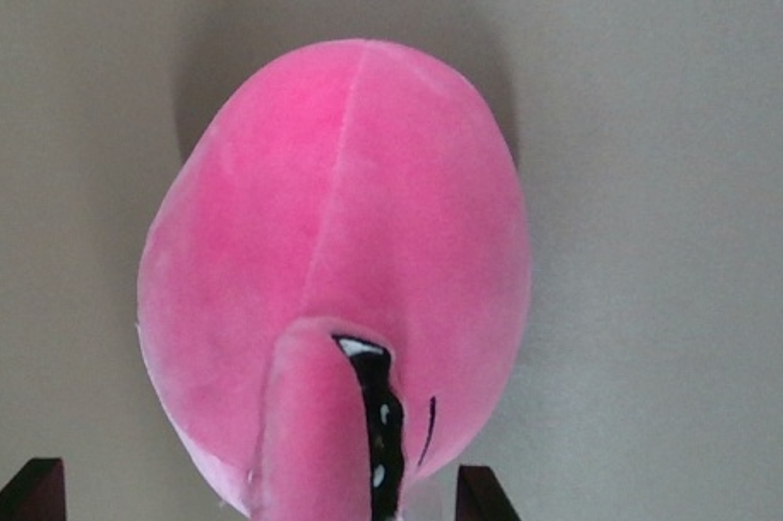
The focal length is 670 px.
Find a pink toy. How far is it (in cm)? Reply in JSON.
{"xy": [334, 276], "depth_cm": 16.3}
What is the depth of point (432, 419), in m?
0.18
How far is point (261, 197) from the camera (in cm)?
18.3
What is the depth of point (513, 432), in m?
0.32
